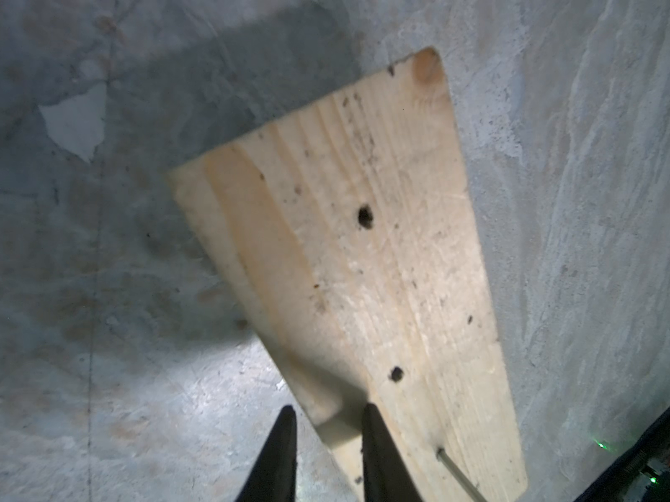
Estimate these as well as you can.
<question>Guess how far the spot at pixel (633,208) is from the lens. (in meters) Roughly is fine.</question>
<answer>The depth is 0.18 meters.</answer>
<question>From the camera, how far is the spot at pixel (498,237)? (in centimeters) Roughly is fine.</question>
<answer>About 14 centimeters from the camera.</answer>
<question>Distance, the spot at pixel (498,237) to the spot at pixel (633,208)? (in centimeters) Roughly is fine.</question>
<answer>It's about 11 centimeters.</answer>
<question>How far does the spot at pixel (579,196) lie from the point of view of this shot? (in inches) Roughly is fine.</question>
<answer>Around 6 inches.</answer>
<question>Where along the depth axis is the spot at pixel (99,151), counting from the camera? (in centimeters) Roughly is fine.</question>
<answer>Looks like 7 centimeters.</answer>
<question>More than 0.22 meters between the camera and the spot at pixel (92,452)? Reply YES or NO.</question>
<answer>NO.</answer>
